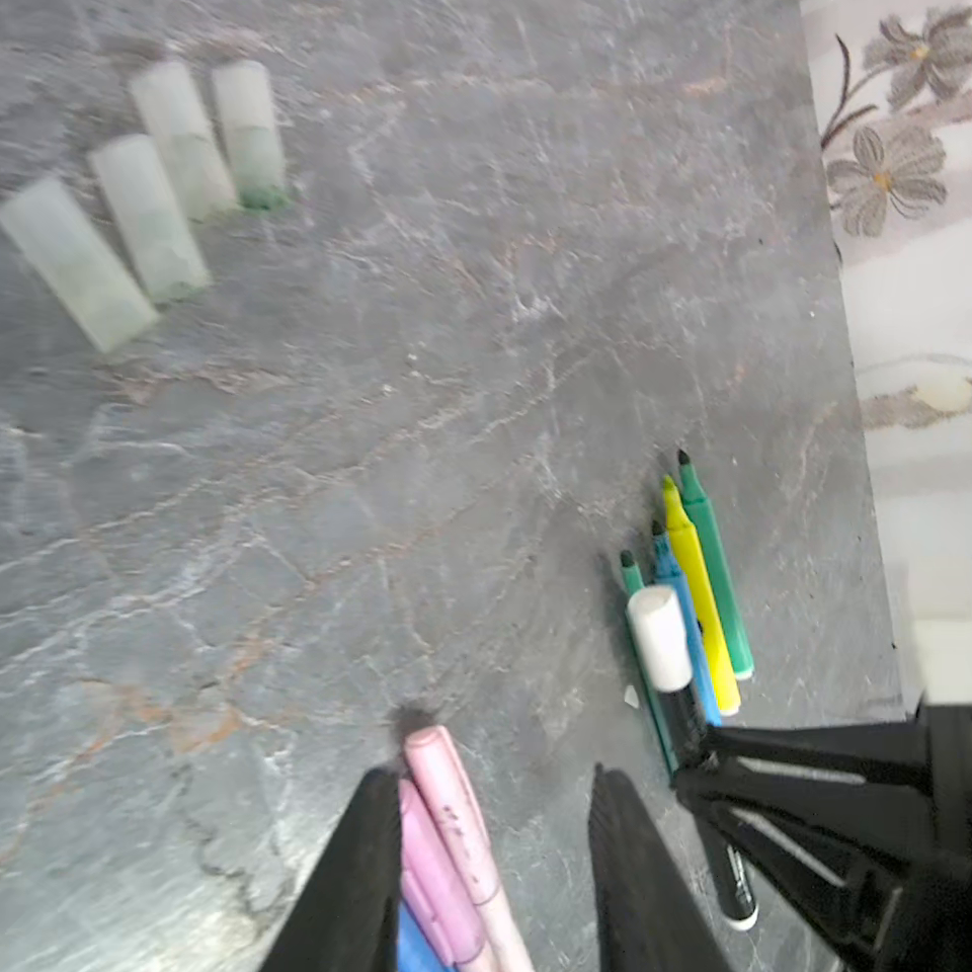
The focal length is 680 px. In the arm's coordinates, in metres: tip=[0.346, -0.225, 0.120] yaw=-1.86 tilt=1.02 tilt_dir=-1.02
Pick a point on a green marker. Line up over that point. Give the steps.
Green marker: pixel (692, 483)
Going straight down, the gripper lands at: (495, 803)
Gap right in the image: about 0.253 m
Gap up in the image: about 0.072 m
Image right, in the arm's axes = (cos(yaw), sin(yaw)) = (cos(-1.86), sin(-1.86)) = (-0.285, -0.958)
Image up, in the arm's axes = (-sin(yaw), cos(yaw)) = (0.958, -0.285)
Move = gap right * image right + gap up * image up = 0.253 * (-0.285, -0.958) + 0.072 * (0.958, -0.285) = (-0.003, -0.263) m
Goal = tip + move = (0.346, -0.225) + (-0.003, -0.263) = (0.343, -0.488) m
Distance to move = sqrt((-0.003)^2 + (-0.263)^2) = 0.263 m
Lined up to begin with (within 0.02 m)? 0.263 >= 0.02, so no
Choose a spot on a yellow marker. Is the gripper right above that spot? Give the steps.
Yellow marker: pixel (684, 542)
Going straight down, the gripper lands at: (495, 803)
Gap right in the image: about 0.240 m
Gap up in the image: about 0.043 m
Image right, in the arm's axes = (cos(yaw), sin(yaw)) = (cos(-1.86), sin(-1.86)) = (-0.285, -0.958)
Image up, in the arm's axes = (-sin(yaw), cos(yaw)) = (0.958, -0.285)
Move = gap right * image right + gap up * image up = 0.240 * (-0.285, -0.958) + 0.043 * (0.958, -0.285) = (-0.027, -0.242) m
Goal = tip + move = (0.346, -0.225) + (-0.027, -0.242) = (0.319, -0.467) m
Distance to move = sqrt((-0.027)^2 + (-0.242)^2) = 0.244 m
Lined up (within 0.02 m)? 0.244 >= 0.02, so no
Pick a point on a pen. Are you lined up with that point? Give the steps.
Pen: pixel (441, 779)
Going straight down, the gripper lands at: (495, 803)
Gap right in the image: about 0.081 m, after correcting for the viewing angle (in raw pixels, the point is left of the landing spot)
Gap up in the image: about -0.028 m, after correcting for the viewing angle (in raw pixels, the point is above the landing spot)
Image right, in the arm's axes = (cos(yaw), sin(yaw)) = (cos(-1.86), sin(-1.86)) = (-0.285, -0.958)
Image up, in the arm's axes = (-sin(yaw), cos(yaw)) = (0.958, -0.285)
Move = gap right * image right + gap up * image up = 0.081 * (-0.285, -0.958) + (-0.028) * (0.958, -0.285) = (-0.050, -0.070) m
Goal = tip + move = (0.346, -0.225) + (-0.050, -0.070) = (0.296, -0.295) m
Distance to move = sqrt((-0.050)^2 + (-0.070)^2) = 0.086 m
Lined up (within 0.02 m)? 0.086 >= 0.02, so no
